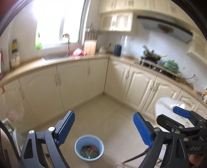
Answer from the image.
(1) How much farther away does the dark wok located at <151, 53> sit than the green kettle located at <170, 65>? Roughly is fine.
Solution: 0.19 m
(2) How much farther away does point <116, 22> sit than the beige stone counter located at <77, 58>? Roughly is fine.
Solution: 0.28 m
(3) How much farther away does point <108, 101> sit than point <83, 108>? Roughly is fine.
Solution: 0.23 m
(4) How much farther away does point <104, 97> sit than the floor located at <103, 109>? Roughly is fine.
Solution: 0.27 m
